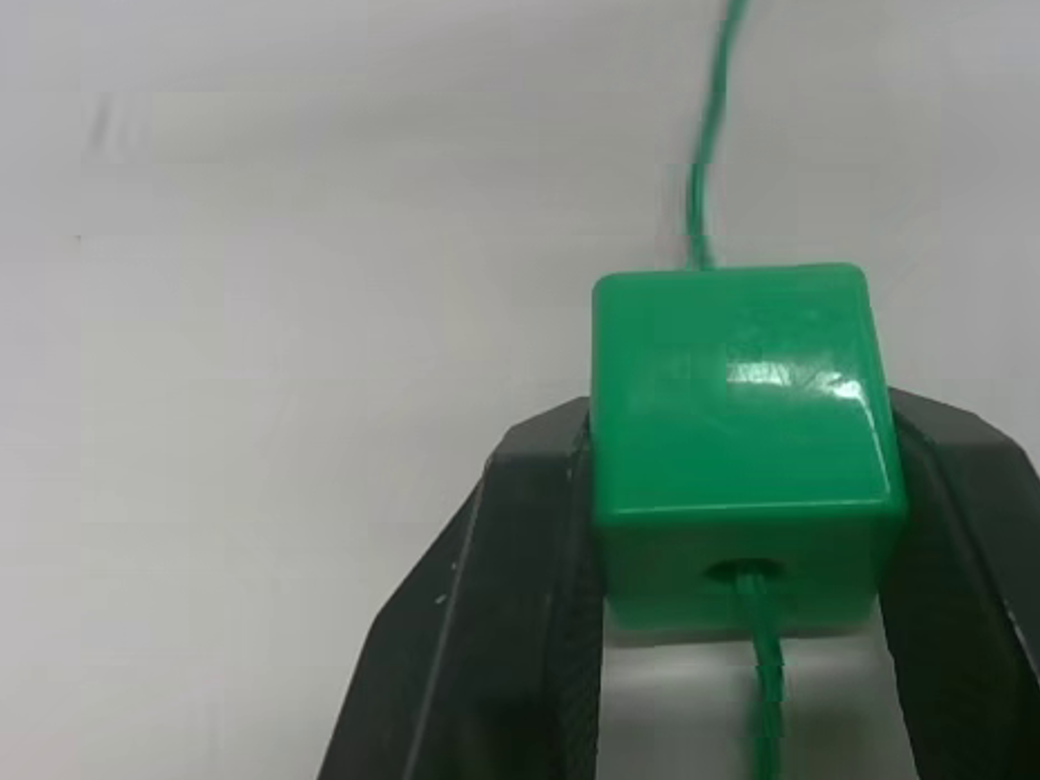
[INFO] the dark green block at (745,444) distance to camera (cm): 7.9
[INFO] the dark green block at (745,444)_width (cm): 2.6
